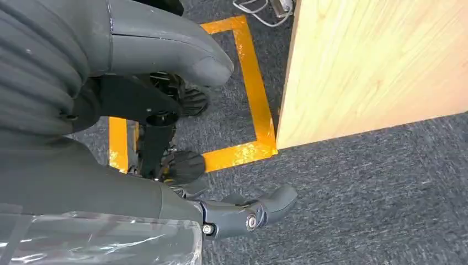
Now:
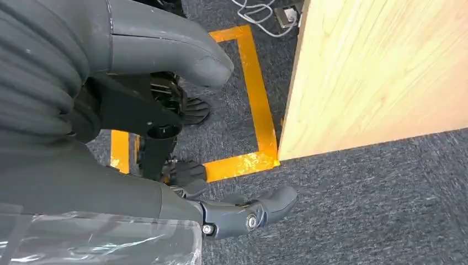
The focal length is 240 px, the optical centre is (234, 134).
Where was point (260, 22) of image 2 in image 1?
[256, 12]
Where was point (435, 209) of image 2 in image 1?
[430, 193]
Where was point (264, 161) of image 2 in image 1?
[262, 150]
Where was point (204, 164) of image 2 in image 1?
[203, 154]
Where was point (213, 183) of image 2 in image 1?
[212, 173]
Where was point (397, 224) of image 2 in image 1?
[393, 208]
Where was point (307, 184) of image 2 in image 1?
[305, 171]
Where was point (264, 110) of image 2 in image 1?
[261, 99]
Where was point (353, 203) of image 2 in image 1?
[350, 189]
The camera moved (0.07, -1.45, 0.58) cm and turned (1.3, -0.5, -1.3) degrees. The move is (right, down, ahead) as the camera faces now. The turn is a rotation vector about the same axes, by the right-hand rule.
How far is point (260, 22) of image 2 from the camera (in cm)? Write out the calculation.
Match in image 1: (256, 12)
Lens distortion: small
Without the rotation = (256, 12) rotated by (-1.3, 0.5, 1.3) degrees = (261, 19)
Parallax in y = 19 - 22 = -3 px, too small to triangulate
Depth: about 100.8 cm
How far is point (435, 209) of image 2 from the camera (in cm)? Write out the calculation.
Match in image 1: (430, 193)
Lens distortion: small
Without the rotation = (430, 193) rotated by (-1.3, 0.5, 1.3) degrees = (433, 204)
Parallax in y = 204 - 209 = -5 px, too small to triangulate
Depth: about 69.4 cm
